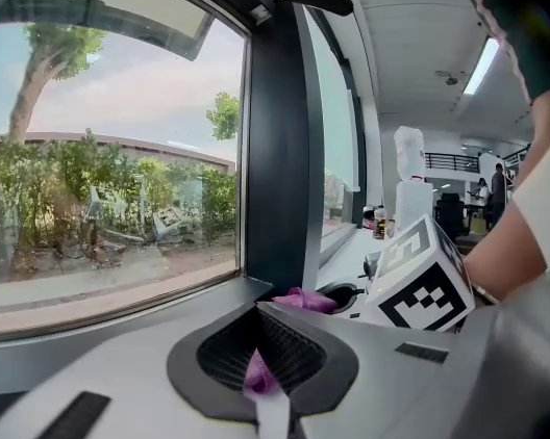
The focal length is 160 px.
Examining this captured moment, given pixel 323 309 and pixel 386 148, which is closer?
pixel 323 309

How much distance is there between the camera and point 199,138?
216mm

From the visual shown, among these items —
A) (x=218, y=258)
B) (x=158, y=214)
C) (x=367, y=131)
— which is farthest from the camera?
(x=367, y=131)

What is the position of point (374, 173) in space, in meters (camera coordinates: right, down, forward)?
(1.602, -0.745, 2.329)

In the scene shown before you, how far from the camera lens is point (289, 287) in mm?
232

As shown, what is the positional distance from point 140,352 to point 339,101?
5.302ft

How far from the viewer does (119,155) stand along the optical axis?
0.126 meters

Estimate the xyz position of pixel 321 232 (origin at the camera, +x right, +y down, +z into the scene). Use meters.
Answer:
(0.078, 0.021, 0.262)

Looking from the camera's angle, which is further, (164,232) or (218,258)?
(218,258)

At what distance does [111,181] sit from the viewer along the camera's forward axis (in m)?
0.122

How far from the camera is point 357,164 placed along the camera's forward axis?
162.7cm

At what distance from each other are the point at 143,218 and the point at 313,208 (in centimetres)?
22.9

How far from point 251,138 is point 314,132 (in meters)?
0.109

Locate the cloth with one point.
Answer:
[257,372]

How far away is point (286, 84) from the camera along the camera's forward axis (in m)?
0.217

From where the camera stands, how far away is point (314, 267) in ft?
0.826

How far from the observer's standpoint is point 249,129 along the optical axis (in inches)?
10.47

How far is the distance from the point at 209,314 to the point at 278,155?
240mm
